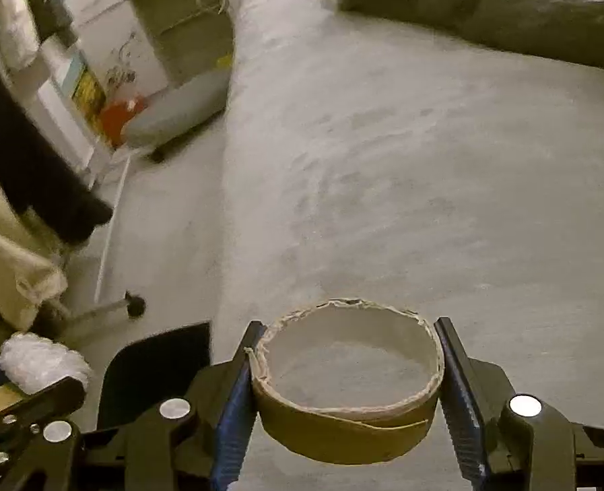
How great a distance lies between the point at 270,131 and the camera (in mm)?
401

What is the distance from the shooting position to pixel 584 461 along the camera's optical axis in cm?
5.8

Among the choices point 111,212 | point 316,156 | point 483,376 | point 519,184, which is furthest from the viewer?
point 111,212

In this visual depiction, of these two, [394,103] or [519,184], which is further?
[394,103]

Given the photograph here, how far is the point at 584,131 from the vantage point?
0.249 metres

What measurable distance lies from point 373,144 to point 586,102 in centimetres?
18.7

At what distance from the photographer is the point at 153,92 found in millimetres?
1631

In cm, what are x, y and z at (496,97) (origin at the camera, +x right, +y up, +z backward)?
(16.5, 12.6, -31.0)

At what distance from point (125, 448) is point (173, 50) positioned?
6.156 ft

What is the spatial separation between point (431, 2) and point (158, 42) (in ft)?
4.916

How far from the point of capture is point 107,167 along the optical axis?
4.644 ft

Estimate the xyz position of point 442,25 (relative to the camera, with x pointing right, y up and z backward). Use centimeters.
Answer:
(16.4, 26.5, -42.9)

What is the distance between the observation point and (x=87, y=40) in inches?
54.80

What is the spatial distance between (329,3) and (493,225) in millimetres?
565

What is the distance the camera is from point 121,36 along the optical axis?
4.677 ft

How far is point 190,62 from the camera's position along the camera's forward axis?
1.674m

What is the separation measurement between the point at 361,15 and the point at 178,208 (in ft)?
2.551

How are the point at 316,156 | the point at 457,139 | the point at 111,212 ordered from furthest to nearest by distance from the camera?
the point at 111,212 → the point at 316,156 → the point at 457,139

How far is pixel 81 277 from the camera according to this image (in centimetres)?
105.0

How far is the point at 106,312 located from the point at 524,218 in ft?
3.019

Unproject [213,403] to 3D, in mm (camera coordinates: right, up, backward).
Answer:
(-20, -34, -84)

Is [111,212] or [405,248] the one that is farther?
[111,212]

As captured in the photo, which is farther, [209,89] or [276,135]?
[209,89]
